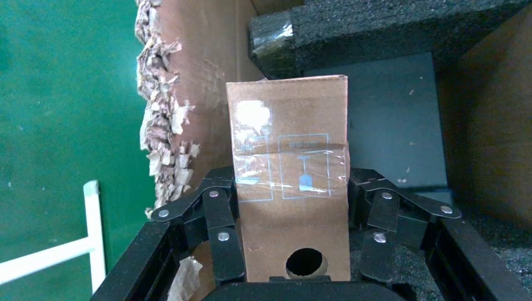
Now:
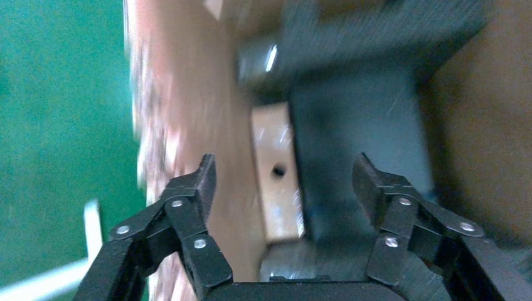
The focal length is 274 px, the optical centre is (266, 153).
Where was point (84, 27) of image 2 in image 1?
out of view
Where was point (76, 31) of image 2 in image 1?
out of view
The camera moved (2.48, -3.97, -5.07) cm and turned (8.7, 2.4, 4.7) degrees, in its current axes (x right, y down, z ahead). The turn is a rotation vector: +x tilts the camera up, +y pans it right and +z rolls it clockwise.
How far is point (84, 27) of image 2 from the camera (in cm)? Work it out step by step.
Match in image 1: out of view, so can't triangulate
Depth by eye ≈ 37.6 cm
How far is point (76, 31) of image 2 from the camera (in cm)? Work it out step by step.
Match in image 1: out of view, so can't triangulate
Depth by eye ≈ 37.8 cm
